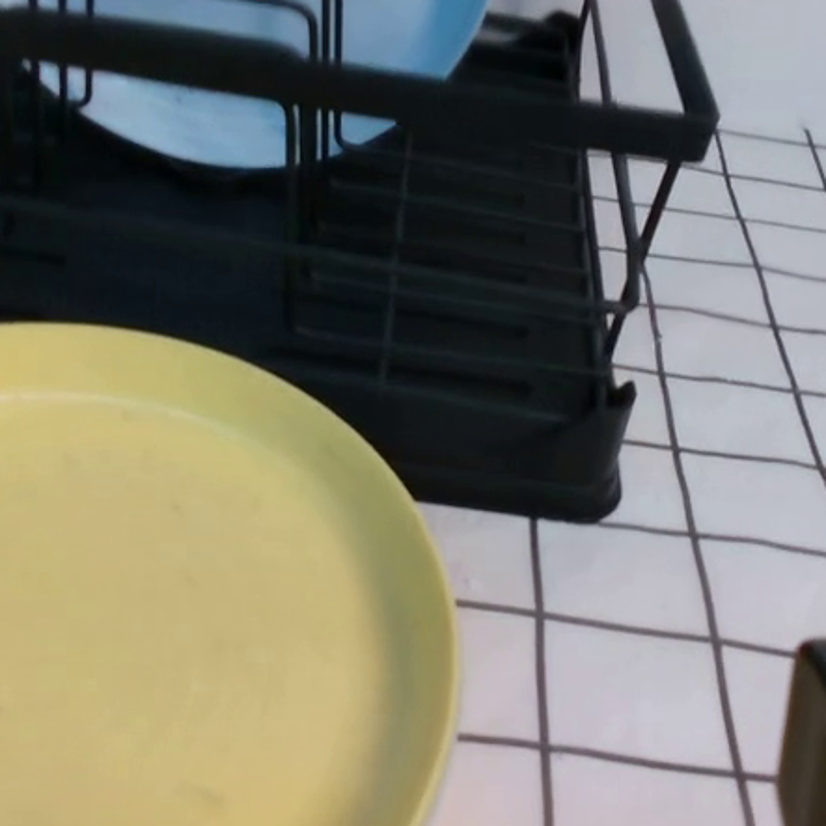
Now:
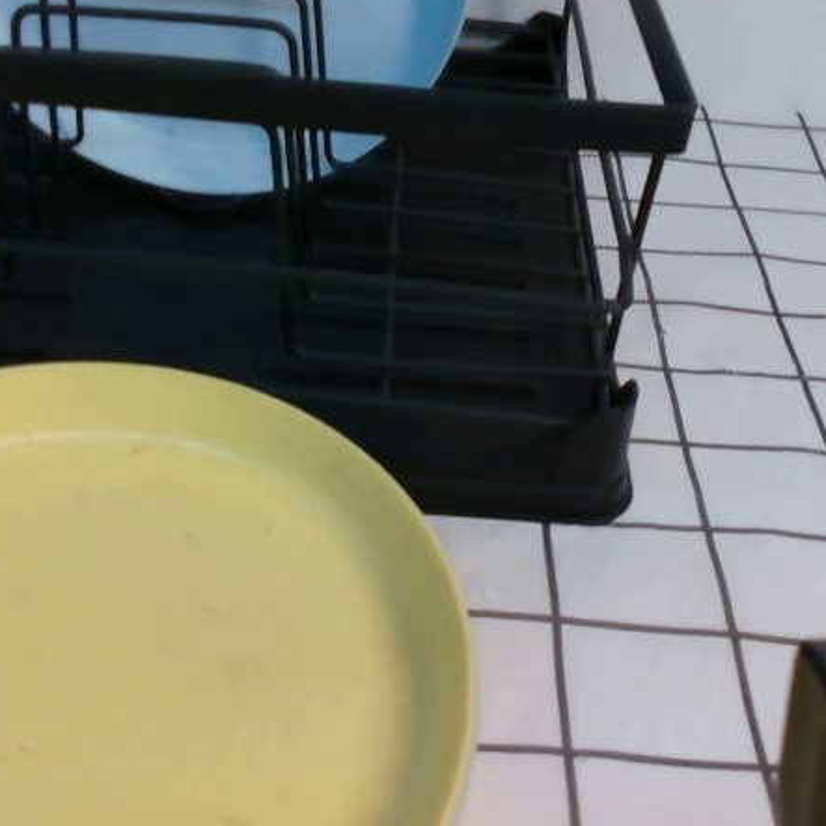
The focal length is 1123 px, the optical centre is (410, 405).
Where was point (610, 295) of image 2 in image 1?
[613, 296]
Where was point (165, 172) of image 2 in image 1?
[171, 140]
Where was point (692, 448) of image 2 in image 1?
[683, 453]
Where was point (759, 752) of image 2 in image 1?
[735, 759]
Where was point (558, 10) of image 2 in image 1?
[575, 10]
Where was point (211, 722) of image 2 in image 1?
[189, 694]
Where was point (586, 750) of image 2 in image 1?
[563, 746]
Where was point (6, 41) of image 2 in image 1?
[23, 0]
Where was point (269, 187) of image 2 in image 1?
[278, 163]
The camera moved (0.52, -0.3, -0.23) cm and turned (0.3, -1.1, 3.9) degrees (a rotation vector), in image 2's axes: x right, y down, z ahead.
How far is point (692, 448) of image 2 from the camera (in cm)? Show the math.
Match in image 1: (683, 453)
Lens distortion: small
Without the rotation = (683, 453) rotated by (-0.3, 1.1, -3.9) degrees = (709, 440)
Disparity in x = 709 - 692 = 17 px
Pixels from centre = 709 - 410 = 299 px
Depth = (focal length · move right - pixels from centre · move ahead) / disparity = (1123 · 0.52 - 299 · (-0.23)) / 17 = (583.96 - (-68.77)) / 17 = 652.73 / 17 = 38.4 cm
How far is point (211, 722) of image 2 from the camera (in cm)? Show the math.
Match in image 1: (189, 694)
Lens distortion: small
Without the rotation = (189, 694) rotated by (-0.3, 1.1, -3.9) degrees = (231, 713)
Disparity in x = 231 - 211 = 20 px
Pixels from centre = 231 - 410 = -179 px
Depth = (focal length · move right - pixels from centre · move ahead) / disparity = (1123 · 0.52 - (-179) · (-0.23)) / 20 = (583.96 - 41.17) / 20 = 542.79 / 20 = 27.1 cm
